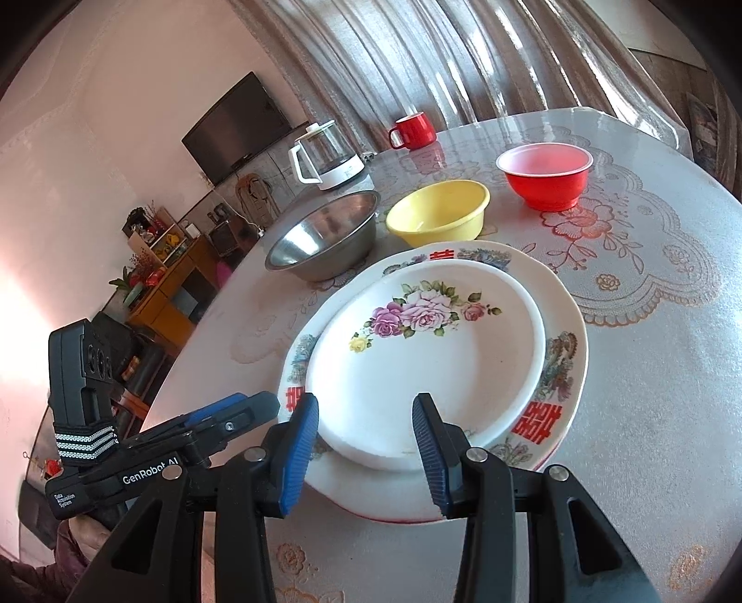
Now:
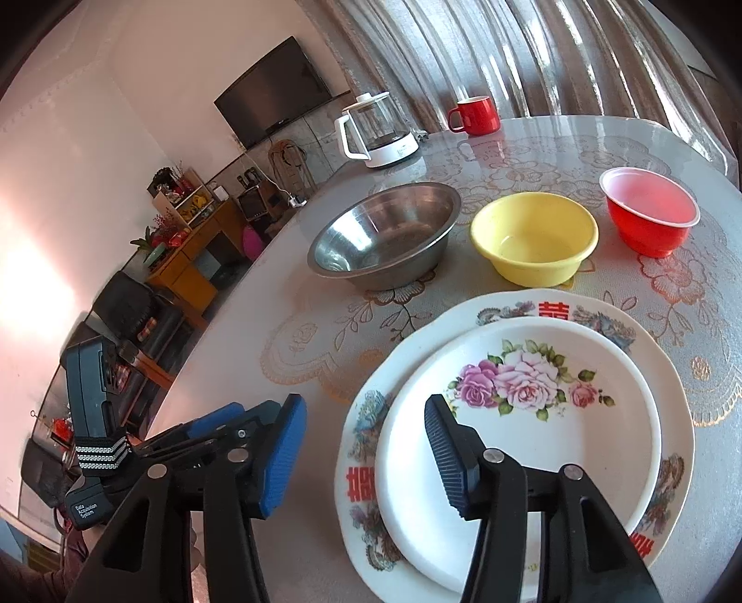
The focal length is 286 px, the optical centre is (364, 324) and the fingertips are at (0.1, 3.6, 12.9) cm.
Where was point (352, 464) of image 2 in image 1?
[290, 385]
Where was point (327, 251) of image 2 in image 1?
[281, 256]
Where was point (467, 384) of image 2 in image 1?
[379, 322]
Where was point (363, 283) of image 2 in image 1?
[306, 274]
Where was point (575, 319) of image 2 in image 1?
[459, 258]
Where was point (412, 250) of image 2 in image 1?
[341, 240]
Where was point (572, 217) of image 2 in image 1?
[469, 191]
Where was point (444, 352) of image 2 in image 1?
[355, 299]
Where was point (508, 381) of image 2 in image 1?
[411, 314]
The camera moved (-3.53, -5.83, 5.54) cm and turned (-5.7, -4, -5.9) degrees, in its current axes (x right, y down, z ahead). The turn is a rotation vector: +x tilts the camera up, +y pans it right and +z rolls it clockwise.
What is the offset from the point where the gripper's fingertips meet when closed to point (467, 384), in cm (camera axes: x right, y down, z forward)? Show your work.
In image 1: (379, 322)
Lens distortion: small
With the camera's turn undone = (379, 322) rotated by (5.7, 4, 5.9) degrees = (401, 296)
Parallax in y = 296 − 384 = -88 px
Pixels from centre = 296 − 324 = -28 px
Depth = (focal length × move down − pixels from centre × move ahead) ÷ parallax = (286 × (-5.83) − (-28) × 5.54) ÷ (-88) = (-1667.38 − (-155.12)) ÷ (-88) = -1512.26 ÷ (-88) = 17.2 cm
Right of the camera ≈ 6.6 cm
Down from the camera ≈ 3.9 cm
Offset = (right, down, depth) − fingertips = (6.6, 3.9, 17.2) − (0.1, 3.6, 12.9) = (6.5, 0.3, 4.3) cm
Between the fingers? no
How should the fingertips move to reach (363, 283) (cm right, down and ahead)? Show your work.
In image 1: (306, 274)
Lens distortion: small
With the camera's turn undone = (306, 274) rotated by (5.7, 4, 5.9) degrees = (332, 240)
Parallax in y = 240 − 283 = -43 px
Pixels from centre = 240 − 324 = -84 px
Depth = (focal length × move down − pixels from centre × move ahead) ÷ parallax = (286 × (-5.83) − (-84) × 5.54) ÷ (-43) = (-1667.38 − (-465.36)) ÷ (-43) = -1202.02 ÷ (-43) = 28.0 cm
Right of the camera = (x − centre x) × depth ÷ focal length = (363 − 364) × 28.0 ÷ 286 = -0.1 cm
Down from the camera = (y − centre y) × depth ÷ focal length = (283 − 324) × 28.0 ÷ 286 = -4.0 cm
Offset = (right, down, depth) − fingertips = (-0.1, -4.0, 28.0) − (0.1, 3.6, 12.9) = (-0.2, -7.6, 15.1) cm
Between the fingers? no
